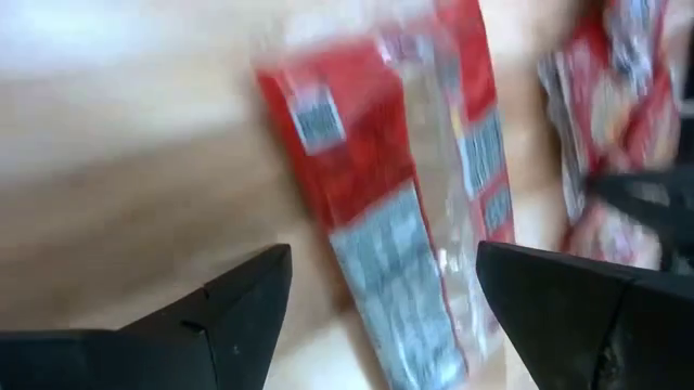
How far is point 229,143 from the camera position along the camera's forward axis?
3.78 inches

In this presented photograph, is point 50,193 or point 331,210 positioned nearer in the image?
point 50,193

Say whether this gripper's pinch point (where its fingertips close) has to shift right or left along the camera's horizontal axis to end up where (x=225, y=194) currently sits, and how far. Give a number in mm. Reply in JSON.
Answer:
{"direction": "left", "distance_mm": 45}

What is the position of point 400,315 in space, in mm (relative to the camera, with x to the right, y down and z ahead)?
(20, 45, 136)

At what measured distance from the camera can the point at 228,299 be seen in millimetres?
71

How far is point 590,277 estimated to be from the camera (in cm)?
6.8

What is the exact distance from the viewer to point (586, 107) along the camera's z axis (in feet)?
0.725

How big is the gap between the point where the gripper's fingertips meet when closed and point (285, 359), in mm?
50

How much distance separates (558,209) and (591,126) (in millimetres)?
64

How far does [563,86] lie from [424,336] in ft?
0.550

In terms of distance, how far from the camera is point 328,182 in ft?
0.343

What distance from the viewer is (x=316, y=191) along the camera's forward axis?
0.104 m

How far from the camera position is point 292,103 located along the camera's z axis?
0.094 metres

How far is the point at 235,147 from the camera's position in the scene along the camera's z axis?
9.8 centimetres

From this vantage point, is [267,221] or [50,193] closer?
[50,193]

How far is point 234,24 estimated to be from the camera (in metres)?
0.092

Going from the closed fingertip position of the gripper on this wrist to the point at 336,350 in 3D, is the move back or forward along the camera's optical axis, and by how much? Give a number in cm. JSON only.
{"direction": "forward", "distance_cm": 2.7}

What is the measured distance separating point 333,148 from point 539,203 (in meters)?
0.189

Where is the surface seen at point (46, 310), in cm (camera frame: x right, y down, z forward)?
(-6.5, 2.4, 7.4)

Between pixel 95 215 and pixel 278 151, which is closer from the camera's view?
pixel 95 215

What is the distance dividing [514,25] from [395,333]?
0.166 metres

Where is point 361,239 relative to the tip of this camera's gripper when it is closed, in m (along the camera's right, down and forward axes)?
(-0.006, -0.005, 0.007)

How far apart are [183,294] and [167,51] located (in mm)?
62

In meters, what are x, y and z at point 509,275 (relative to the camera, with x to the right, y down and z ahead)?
(0.039, 0.019, 0.087)

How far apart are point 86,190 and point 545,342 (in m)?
0.105
